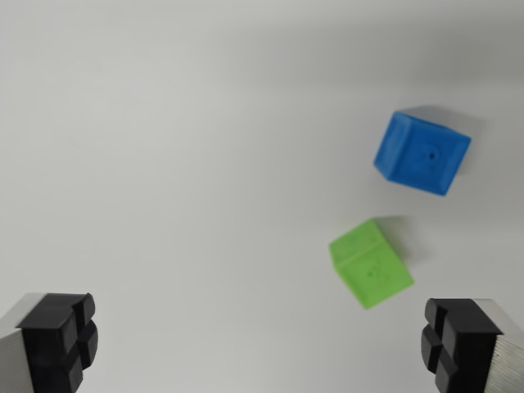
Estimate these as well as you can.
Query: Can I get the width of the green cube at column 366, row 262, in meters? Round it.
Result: 0.05 meters
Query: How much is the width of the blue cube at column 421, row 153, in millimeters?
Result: 71 millimeters
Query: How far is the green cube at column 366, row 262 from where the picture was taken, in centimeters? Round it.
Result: 39 centimeters
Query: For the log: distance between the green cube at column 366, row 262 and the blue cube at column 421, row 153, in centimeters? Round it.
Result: 11 centimeters
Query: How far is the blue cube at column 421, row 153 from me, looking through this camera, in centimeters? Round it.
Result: 35 centimeters
